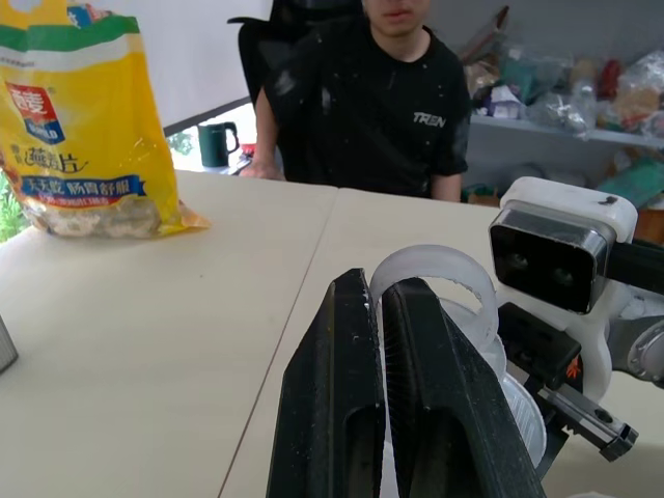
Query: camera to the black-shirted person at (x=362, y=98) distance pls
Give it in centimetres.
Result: 92.6
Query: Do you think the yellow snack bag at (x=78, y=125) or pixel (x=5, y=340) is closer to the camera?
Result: pixel (x=5, y=340)
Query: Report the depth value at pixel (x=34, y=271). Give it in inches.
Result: 17.9
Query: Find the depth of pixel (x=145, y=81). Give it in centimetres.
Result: 44.3
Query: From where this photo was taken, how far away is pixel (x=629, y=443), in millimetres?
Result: 146
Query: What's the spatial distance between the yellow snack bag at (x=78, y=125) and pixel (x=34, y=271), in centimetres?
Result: 17.4
